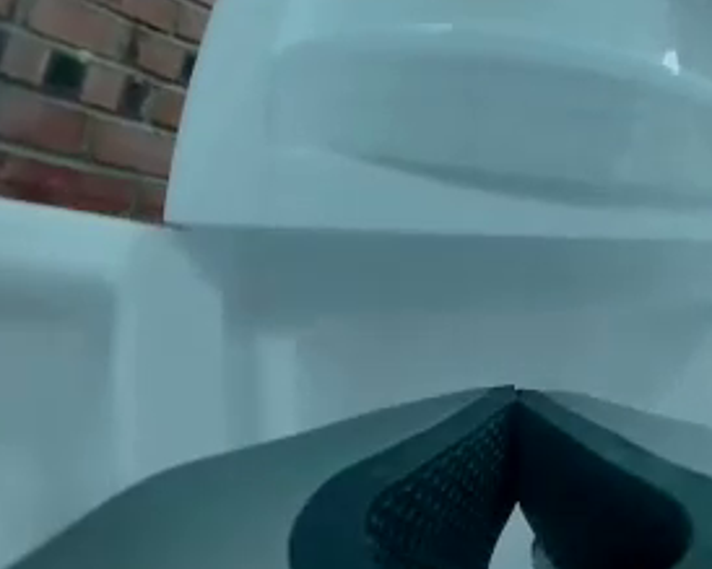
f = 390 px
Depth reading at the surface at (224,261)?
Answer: About 5.3 inches.
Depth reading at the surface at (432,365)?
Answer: About 6.4 inches.
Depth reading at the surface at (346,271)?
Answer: About 6.0 inches.
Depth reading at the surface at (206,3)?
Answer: About 18.8 inches.
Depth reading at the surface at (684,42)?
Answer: About 5.7 inches.
